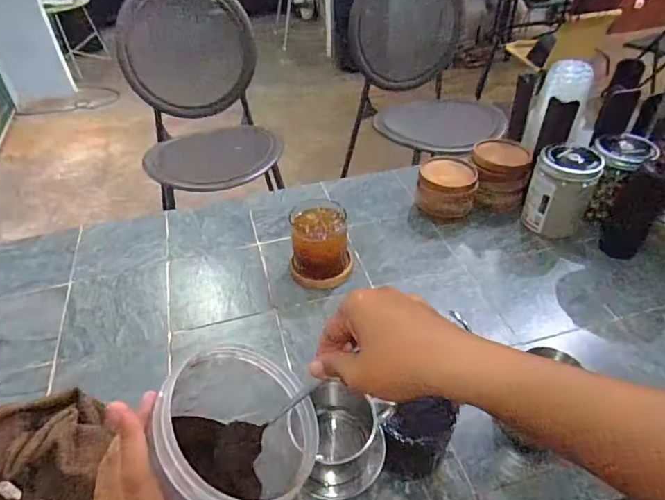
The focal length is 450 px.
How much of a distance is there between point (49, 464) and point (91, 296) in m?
0.270

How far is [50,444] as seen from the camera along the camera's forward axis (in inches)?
18.36

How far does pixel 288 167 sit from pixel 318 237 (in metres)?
1.831

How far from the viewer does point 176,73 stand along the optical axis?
1365 mm

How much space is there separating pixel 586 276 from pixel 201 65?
3.962 ft

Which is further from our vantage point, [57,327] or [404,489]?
[57,327]

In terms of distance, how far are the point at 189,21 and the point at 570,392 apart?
140.7 cm

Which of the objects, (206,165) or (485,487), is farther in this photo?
(206,165)

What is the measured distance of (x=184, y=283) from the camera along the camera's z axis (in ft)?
2.269

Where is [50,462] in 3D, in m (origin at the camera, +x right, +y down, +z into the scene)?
(-0.285, 0.215, 0.458)

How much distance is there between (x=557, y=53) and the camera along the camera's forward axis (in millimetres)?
2291

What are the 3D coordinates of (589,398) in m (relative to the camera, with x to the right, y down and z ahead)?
(0.134, 0.077, 0.245)

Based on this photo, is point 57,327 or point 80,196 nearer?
point 57,327

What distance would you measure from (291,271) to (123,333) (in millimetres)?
253

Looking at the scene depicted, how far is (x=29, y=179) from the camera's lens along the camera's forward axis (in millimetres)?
2431

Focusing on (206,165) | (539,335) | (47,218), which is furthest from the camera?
(47,218)

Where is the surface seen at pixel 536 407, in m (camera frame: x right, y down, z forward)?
(0.109, 0.084, 0.251)

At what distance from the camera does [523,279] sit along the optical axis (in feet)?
2.258

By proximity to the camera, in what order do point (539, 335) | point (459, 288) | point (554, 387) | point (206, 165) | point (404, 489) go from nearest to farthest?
point (554, 387)
point (404, 489)
point (539, 335)
point (459, 288)
point (206, 165)

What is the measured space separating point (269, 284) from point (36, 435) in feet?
1.104

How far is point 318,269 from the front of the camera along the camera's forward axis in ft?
2.121

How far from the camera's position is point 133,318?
646 millimetres

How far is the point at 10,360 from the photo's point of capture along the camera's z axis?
23.21 inches
